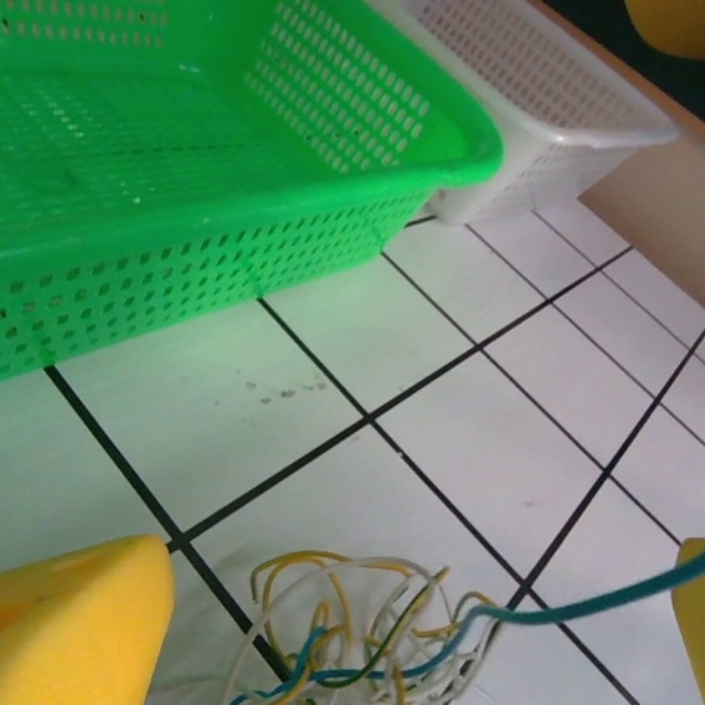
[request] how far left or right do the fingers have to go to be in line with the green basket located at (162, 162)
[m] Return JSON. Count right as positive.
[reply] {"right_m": -0.140}
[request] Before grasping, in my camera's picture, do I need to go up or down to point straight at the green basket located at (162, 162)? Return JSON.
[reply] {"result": "up"}
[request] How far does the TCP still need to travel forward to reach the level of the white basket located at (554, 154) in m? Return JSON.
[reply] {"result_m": 0.312}
